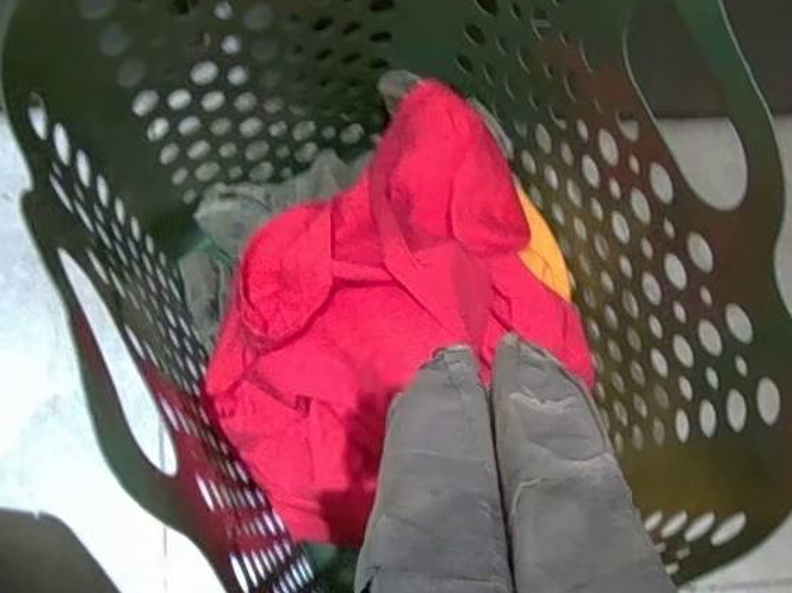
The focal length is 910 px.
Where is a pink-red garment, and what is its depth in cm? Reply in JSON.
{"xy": [380, 275], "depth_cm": 48.8}
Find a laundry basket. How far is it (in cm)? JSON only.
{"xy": [217, 16], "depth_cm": 49.7}
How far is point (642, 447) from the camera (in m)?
0.563
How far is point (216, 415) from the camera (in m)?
0.553
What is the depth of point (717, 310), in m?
0.459
